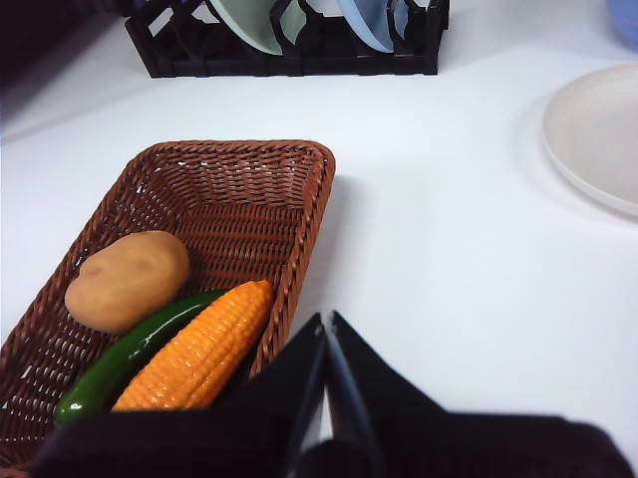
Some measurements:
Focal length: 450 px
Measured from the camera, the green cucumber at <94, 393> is 10.9 in away.
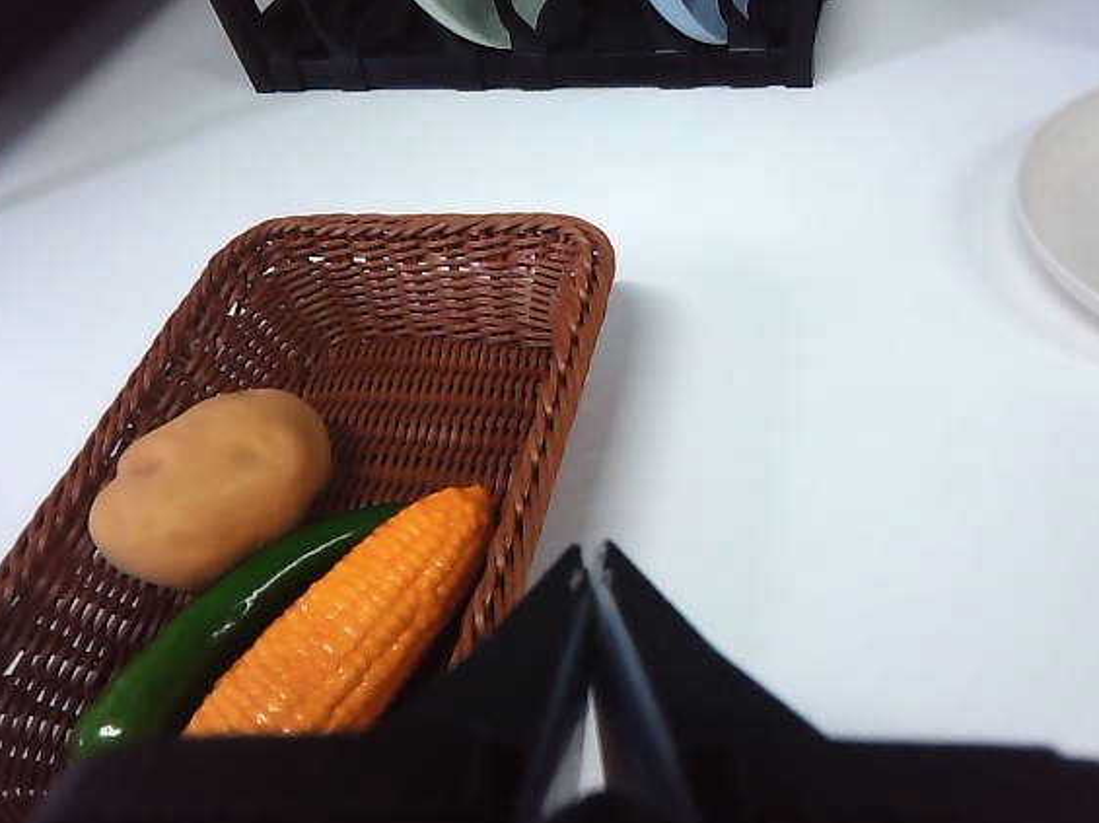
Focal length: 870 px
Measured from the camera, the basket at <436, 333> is 17.0 in away.
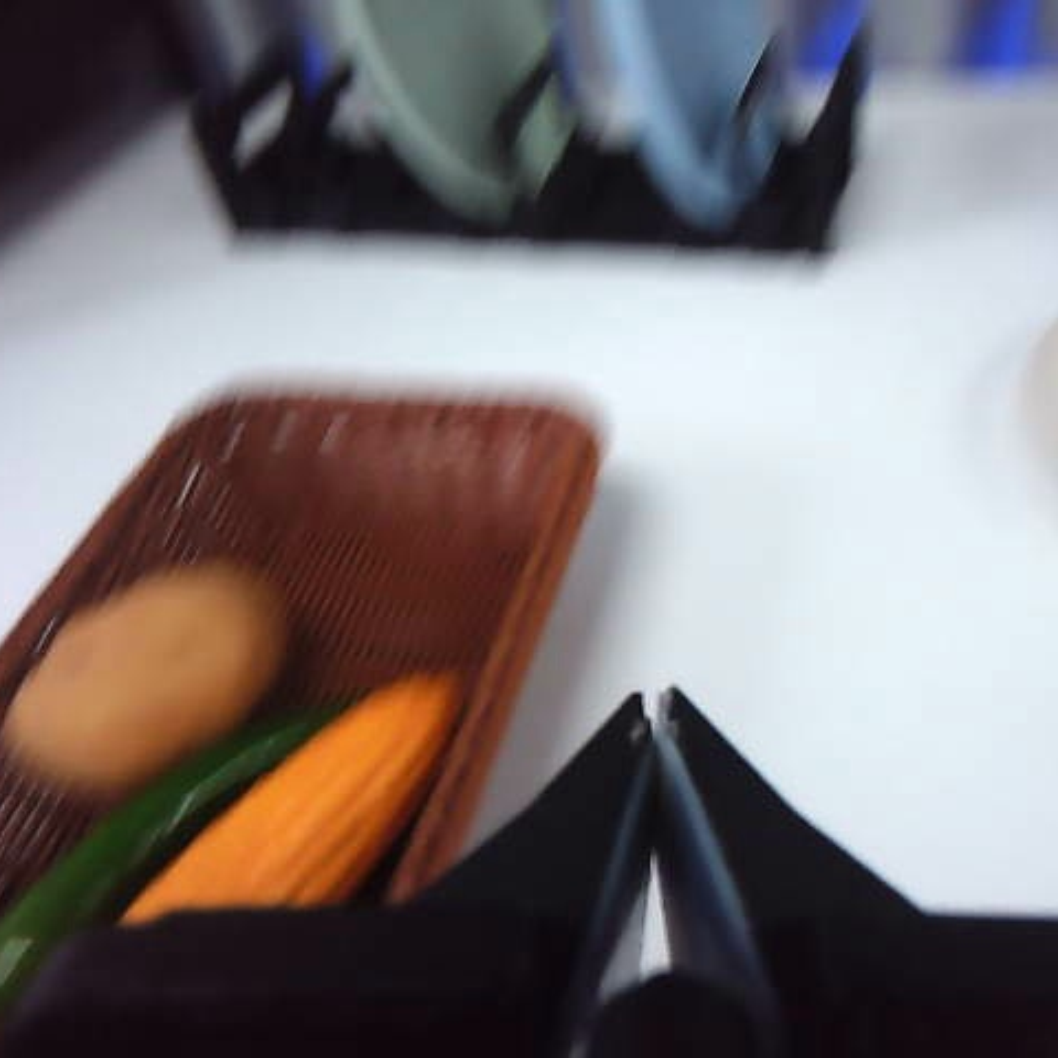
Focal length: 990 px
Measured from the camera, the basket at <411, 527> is 17.8 in away.
